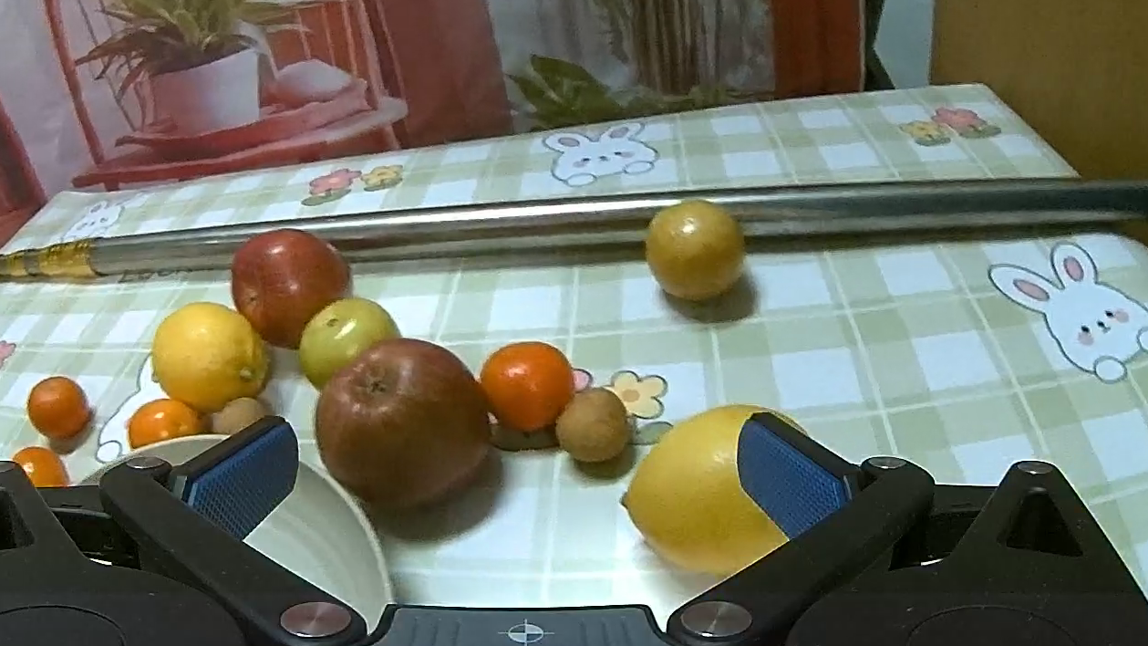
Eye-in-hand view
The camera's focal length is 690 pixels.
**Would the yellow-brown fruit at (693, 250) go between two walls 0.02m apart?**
no

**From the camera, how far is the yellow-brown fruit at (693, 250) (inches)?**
11.7in

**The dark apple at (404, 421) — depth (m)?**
0.229m

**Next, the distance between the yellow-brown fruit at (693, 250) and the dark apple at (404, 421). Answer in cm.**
14.7cm

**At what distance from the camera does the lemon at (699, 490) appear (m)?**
0.186m

